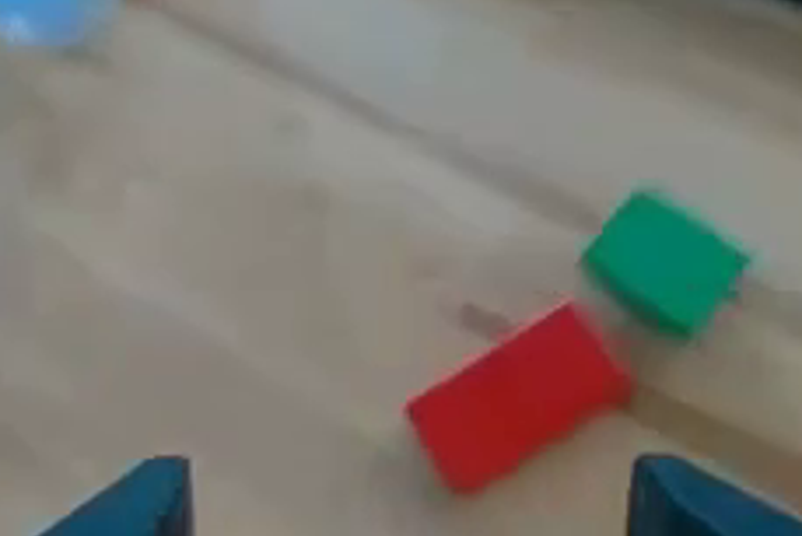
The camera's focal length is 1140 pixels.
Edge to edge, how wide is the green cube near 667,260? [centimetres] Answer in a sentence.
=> In reality, the green cube near 667,260 is 3.9 centimetres wide.
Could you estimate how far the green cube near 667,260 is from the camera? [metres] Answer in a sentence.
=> The green cube near 667,260 is at a depth of 0.321 metres.
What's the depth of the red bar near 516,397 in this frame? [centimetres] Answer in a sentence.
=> From the viewpoint of this photo, the red bar near 516,397 is 32.9 centimetres away.
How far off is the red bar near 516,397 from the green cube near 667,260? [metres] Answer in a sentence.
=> From the green cube near 667,260 to the red bar near 516,397 it is 0.058 metres.
